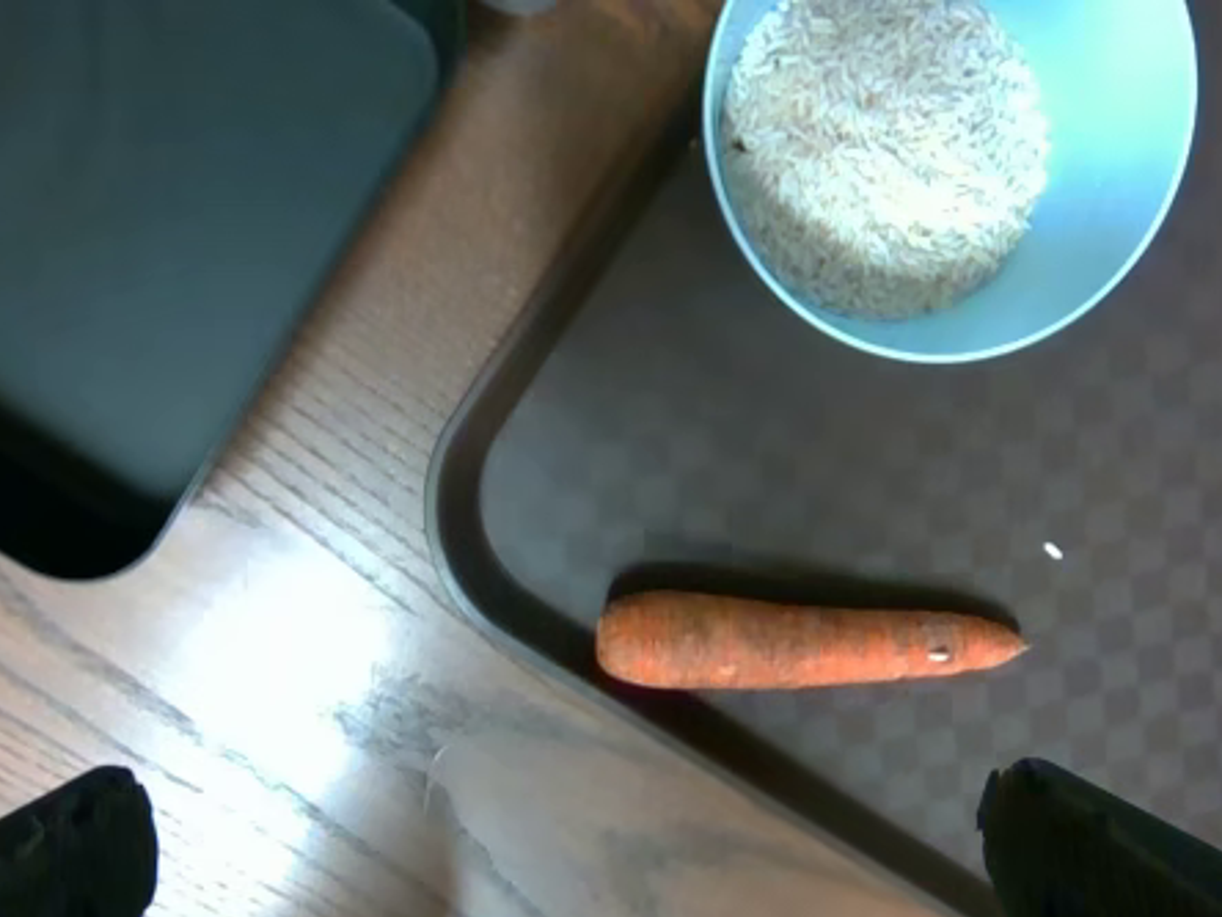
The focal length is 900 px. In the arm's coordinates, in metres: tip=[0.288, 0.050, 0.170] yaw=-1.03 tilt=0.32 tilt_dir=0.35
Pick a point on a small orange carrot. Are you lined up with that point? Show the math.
Small orange carrot: at (681, 637)
Spot straight below the gripper: (522, 524)
Gap right in the picture ≈ 0.044 m
Gap up in the picture ≈ -0.028 m
Picture right, in the arm's axes = (cos(yaw), sin(yaw)) = (cos(-1.03), sin(-1.03)) = (0.515, -0.857)
Picture up, in the arm's axes = (-sin(yaw), cos(yaw)) = (0.857, 0.515)
Move = gap right × picture right + gap up × picture up = 0.044 × (0.515, -0.857) + (-0.028) × (0.857, 0.515) = (-0.001, -0.052) m
Goal = tip + move = (0.288, 0.050) + (-0.001, -0.052) = (0.287, -0.002) m
Distance to move = √((-0.001)² + (-0.052)²) = 0.052 m
Lined up (within 0.02 m)? 0.052 ≥ 0.02, so no
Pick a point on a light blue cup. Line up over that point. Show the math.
Light blue cup: at (1110, 50)
Spot straight below the gripper: (522, 524)
Gap right in the picture ≈ 0.148 m
Gap up in the picture ≈ 0.130 m
Picture right, in the arm's axes = (cos(yaw), sin(yaw)) = (cos(-1.03), sin(-1.03)) = (0.515, -0.857)
Picture up, in the arm's axes = (-sin(yaw), cos(yaw)) = (0.857, 0.515)
Move = gap right × picture right + gap up × picture up = 0.148 × (0.515, -0.857) + 0.130 × (0.857, 0.515) = (0.188, -0.060) m
Goal = tip + move = (0.288, 0.050) + (0.188, -0.060) = (0.476, -0.010) m
Distance to move = √(0.188² + (-0.060)²) = 0.197 m
Already lined up (within 0.02 m)? 0.197 ≥ 0.02, so no
